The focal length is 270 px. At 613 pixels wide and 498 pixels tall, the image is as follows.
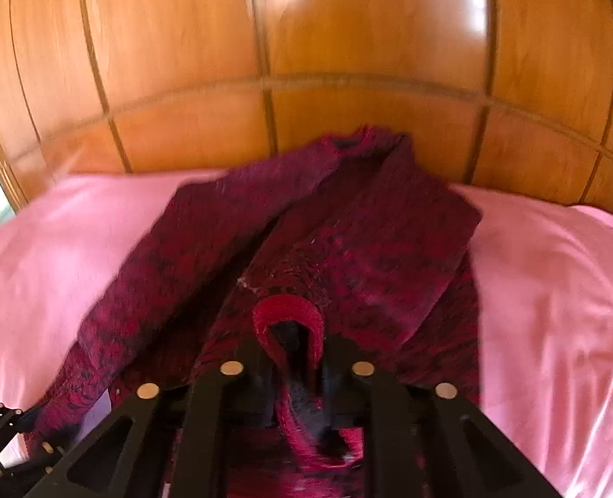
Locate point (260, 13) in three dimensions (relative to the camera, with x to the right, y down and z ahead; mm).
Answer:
(-71, -379, 316)

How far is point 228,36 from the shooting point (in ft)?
1.15

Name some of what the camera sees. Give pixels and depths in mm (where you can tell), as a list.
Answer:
- glossy wooden panelled wall [294,65]: 385 mm
- sweater [338,237]
- pink bedspread [559,286]

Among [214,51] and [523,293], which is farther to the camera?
[214,51]

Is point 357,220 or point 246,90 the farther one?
point 246,90

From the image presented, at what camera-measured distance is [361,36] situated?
32.9cm

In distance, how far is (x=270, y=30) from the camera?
0.34m

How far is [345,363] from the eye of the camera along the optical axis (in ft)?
0.27

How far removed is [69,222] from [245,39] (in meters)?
0.49

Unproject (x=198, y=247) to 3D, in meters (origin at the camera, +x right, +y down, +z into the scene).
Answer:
(-0.102, -0.002, 0.245)

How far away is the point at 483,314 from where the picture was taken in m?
0.23

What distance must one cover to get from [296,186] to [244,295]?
0.19m

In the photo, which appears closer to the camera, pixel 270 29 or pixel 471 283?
pixel 471 283

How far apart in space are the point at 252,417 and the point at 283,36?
0.48 metres

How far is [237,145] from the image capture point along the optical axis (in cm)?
52.2

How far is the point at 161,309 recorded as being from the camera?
188 mm

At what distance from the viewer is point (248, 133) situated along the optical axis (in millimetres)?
496

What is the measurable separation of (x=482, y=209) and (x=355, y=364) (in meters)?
0.43
